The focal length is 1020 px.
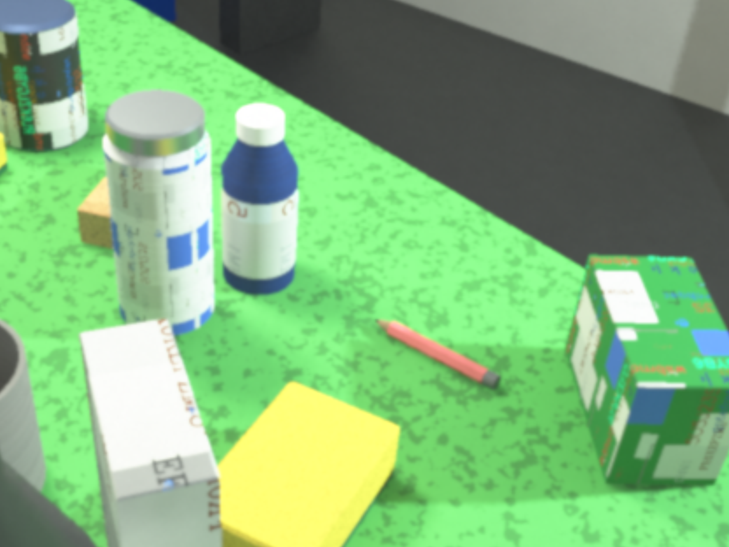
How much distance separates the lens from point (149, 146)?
22.67 inches

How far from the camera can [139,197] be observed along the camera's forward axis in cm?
59.4

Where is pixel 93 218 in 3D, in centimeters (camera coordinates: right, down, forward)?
(-19.3, -3.9, 72.4)

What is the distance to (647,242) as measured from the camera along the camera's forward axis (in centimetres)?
238.2

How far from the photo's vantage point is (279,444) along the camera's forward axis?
1.789ft

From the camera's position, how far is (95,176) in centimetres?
81.3

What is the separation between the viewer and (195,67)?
97.4 centimetres

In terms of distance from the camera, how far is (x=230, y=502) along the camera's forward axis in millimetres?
512

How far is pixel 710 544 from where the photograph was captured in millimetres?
565

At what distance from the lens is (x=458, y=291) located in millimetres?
728

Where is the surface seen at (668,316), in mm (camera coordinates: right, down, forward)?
(176, 25, 595)

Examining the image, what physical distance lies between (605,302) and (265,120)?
23.8cm

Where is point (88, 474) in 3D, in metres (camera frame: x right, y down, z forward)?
(-0.156, 0.113, 0.570)
